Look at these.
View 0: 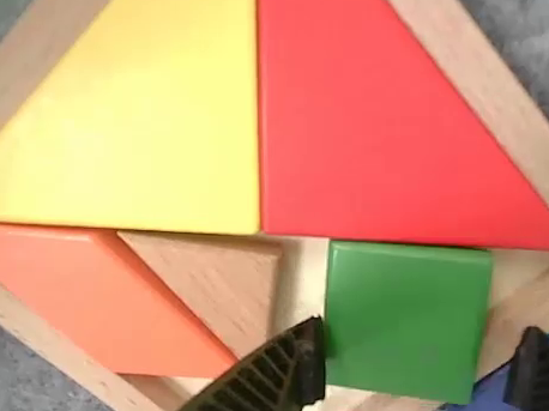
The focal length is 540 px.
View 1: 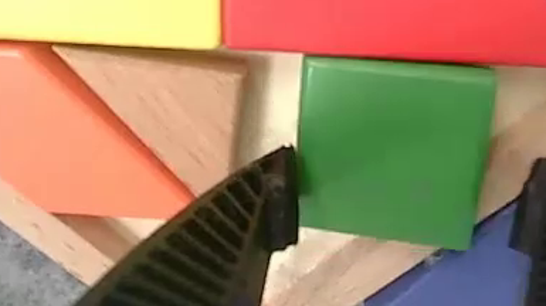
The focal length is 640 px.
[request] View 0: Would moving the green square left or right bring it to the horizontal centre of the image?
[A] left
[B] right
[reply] [A]
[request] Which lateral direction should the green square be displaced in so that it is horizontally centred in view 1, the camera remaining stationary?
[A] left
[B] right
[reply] [A]
